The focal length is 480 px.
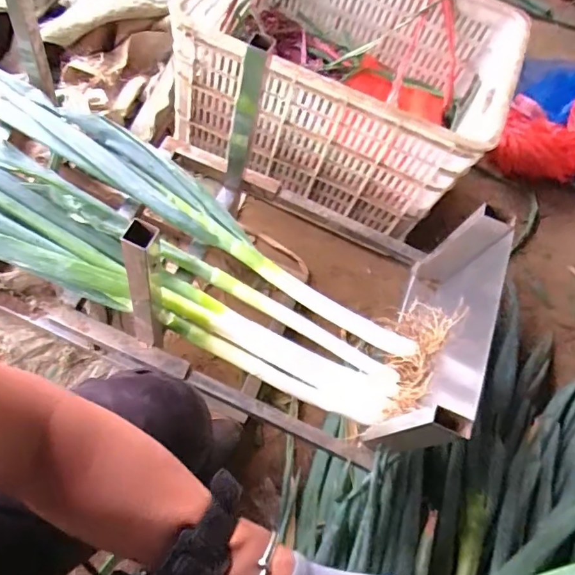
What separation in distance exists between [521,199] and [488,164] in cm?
10.0

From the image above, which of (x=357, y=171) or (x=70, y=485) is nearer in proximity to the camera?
(x=70, y=485)

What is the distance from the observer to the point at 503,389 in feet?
2.781

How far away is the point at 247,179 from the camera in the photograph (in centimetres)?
74.9

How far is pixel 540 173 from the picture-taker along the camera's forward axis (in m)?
1.104

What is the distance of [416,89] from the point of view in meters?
0.970

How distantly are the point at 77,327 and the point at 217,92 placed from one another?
0.455m

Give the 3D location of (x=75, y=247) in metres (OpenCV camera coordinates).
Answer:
(-0.265, -0.049, 0.569)

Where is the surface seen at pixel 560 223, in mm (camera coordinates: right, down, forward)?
(553, -127, 1092)

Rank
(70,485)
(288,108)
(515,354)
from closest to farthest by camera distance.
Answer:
(70,485) < (288,108) < (515,354)

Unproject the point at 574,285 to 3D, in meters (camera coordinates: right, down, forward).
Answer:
(0.556, 0.001, 1.042)

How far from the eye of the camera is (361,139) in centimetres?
78.6

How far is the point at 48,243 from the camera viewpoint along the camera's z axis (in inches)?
22.04

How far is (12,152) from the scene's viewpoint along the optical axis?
56.2 centimetres

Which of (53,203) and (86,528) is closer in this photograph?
(86,528)

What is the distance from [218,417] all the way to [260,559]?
0.465 meters

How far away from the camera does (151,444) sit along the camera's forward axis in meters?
0.304

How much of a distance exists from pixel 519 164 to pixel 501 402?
0.526 meters

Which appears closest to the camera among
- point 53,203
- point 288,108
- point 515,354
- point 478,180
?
point 53,203

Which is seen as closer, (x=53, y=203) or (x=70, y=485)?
(x=70, y=485)

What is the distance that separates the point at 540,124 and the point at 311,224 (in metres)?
0.563

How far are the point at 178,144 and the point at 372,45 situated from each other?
449mm

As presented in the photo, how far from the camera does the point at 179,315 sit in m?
0.603
